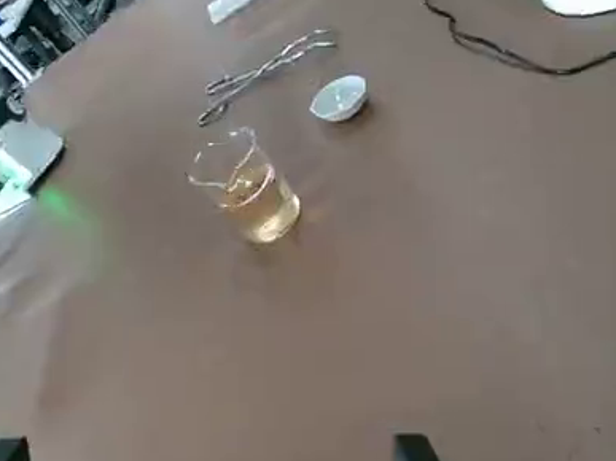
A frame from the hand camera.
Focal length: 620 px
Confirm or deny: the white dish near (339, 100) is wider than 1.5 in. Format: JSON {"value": true}
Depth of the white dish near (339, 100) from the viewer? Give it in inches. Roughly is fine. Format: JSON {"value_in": 28}
